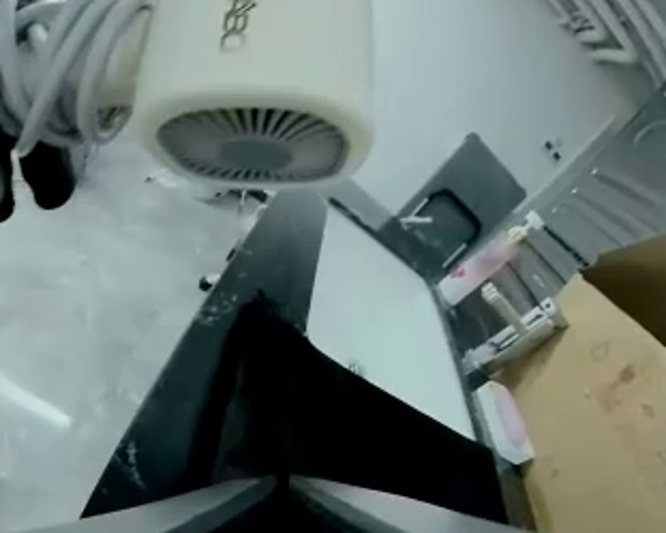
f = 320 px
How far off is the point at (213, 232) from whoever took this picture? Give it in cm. 186 centimetres
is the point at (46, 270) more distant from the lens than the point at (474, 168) no
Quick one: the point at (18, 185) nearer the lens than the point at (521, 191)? yes
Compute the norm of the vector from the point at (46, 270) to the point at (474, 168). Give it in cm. 257 centimetres
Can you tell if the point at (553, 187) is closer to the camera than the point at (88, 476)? no
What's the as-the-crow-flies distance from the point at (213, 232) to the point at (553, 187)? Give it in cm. 255 centimetres
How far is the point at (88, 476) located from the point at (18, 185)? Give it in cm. 134 centimetres
